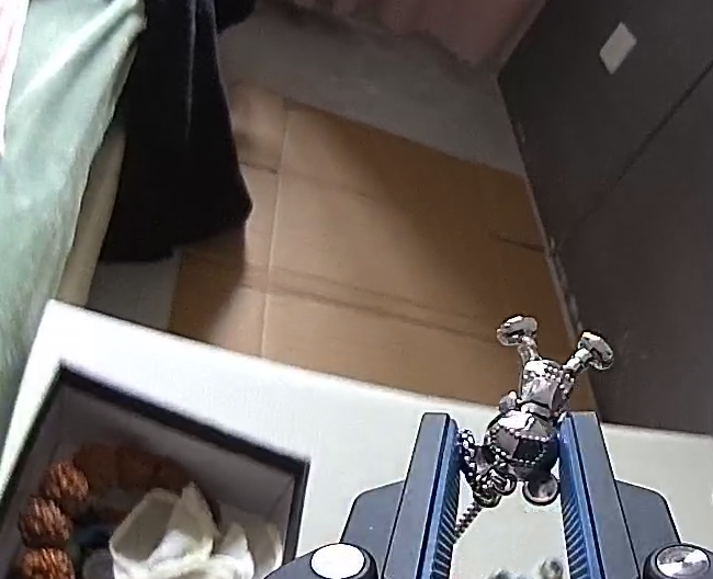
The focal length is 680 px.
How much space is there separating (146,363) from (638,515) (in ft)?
0.893

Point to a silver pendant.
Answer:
(533, 418)

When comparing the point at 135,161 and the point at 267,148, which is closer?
the point at 135,161

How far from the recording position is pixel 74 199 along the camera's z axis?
0.428 meters

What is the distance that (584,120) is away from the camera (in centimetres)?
130.4

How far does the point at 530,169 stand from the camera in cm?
147.7

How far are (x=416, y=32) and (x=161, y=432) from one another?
1631 millimetres

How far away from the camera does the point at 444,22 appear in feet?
5.158

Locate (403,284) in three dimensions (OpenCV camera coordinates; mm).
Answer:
(76, -8, 1102)

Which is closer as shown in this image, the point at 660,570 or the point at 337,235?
the point at 660,570

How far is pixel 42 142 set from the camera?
391mm

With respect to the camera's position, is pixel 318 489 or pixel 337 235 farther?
pixel 337 235

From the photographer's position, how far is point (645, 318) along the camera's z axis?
101.1cm

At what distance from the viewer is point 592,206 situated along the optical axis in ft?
3.994

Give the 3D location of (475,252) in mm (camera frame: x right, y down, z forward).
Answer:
(218, -67, 1227)

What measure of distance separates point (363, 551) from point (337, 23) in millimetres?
1634

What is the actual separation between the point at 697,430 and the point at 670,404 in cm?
7.3

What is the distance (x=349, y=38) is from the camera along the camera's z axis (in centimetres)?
156.5
